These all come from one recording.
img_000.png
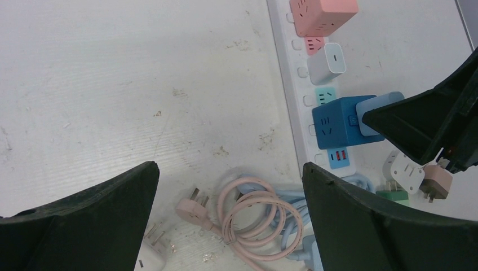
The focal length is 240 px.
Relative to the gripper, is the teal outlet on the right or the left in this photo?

right

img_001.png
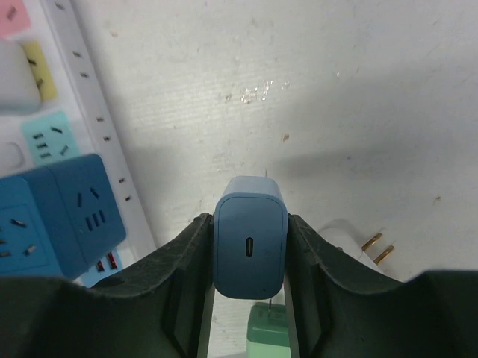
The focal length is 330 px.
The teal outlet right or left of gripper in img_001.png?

left

